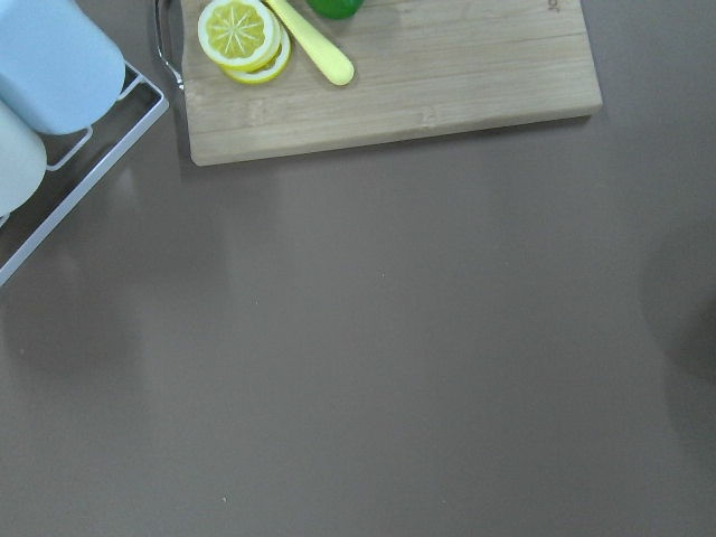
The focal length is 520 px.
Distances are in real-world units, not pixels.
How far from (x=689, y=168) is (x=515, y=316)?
196 mm

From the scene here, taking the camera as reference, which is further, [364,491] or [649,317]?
[649,317]

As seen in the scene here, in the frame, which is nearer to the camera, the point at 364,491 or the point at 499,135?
the point at 364,491

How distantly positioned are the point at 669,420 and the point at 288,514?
29.8 cm

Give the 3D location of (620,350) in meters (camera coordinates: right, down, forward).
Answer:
(0.204, 0.062, 0.406)

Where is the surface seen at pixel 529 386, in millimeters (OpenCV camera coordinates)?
(131, 88, 398)

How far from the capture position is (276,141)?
400 millimetres

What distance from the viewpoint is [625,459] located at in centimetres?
39.4

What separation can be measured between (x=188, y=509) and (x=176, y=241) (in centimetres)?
19.8

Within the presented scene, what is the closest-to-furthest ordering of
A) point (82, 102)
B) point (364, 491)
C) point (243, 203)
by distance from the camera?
point (82, 102)
point (364, 491)
point (243, 203)

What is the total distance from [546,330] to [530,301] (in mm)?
25

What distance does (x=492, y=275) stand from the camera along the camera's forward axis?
16.10 inches

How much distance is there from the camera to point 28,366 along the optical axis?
1.258 ft

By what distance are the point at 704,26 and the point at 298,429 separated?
48.2 cm

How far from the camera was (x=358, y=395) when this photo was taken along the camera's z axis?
1.284ft

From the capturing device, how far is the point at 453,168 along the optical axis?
42.0cm

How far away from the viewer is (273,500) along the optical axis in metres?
0.378

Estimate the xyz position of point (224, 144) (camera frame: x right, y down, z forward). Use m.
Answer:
(-0.103, -0.097, 0.398)

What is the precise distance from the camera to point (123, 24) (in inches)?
16.70

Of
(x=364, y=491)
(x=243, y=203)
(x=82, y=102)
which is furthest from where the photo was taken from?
(x=243, y=203)

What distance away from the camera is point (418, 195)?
416 mm

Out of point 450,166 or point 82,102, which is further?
point 450,166

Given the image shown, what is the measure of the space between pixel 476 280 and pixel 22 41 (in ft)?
1.076
